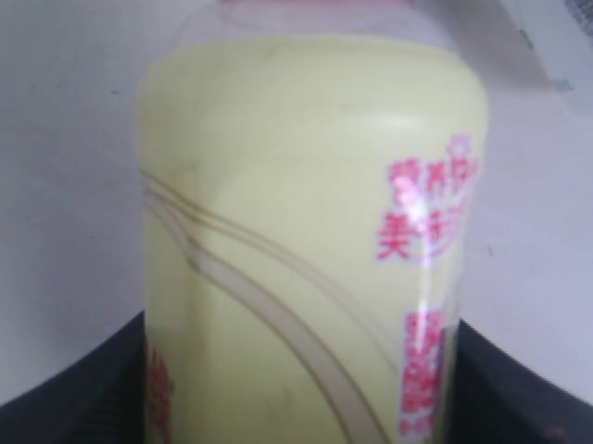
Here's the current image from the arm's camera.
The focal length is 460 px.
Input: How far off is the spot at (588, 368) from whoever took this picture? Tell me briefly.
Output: 0.186 meters or so.
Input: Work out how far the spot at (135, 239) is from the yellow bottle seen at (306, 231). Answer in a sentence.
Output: It comes to 0.144 meters.
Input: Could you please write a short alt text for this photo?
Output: A blurry close-up of a pale yellow container with pink-red Chinese characters, between dark gripper fingers.
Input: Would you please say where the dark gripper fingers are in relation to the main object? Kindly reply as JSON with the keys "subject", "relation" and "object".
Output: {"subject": "dark gripper fingers", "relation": "next to, on both sides of", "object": "pale yellow container"}
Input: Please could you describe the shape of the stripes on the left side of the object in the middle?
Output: The stripes are long, curved bands that sweep diagonally down to the right.
